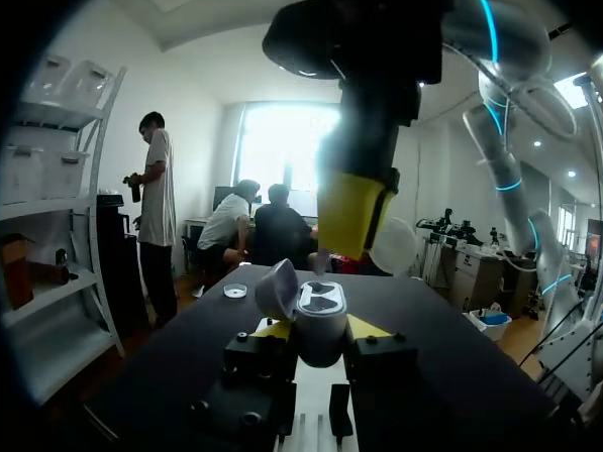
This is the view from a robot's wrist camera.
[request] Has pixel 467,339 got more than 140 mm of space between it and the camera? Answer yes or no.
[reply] yes
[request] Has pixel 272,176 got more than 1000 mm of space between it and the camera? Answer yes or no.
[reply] yes
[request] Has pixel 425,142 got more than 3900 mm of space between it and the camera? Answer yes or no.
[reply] no
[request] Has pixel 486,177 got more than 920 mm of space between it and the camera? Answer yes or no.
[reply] yes
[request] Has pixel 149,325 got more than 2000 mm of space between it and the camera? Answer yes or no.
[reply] no
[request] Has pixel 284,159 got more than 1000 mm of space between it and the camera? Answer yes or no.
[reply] yes
